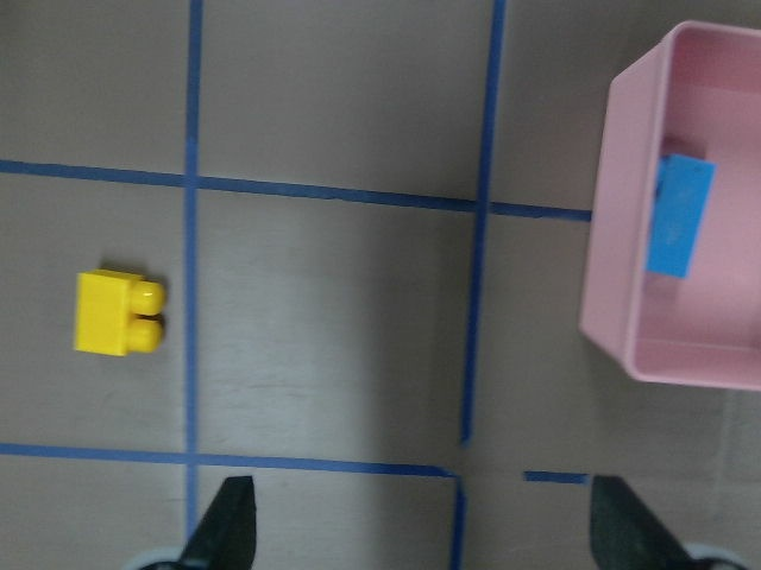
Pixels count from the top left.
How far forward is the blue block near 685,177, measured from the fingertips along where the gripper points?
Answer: 11.3 inches
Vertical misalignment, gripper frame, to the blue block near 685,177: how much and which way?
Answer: 4.4 inches up
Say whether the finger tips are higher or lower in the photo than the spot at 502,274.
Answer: lower
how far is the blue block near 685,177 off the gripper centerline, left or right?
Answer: 8.7 inches to the right
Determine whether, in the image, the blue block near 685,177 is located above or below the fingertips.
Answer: above
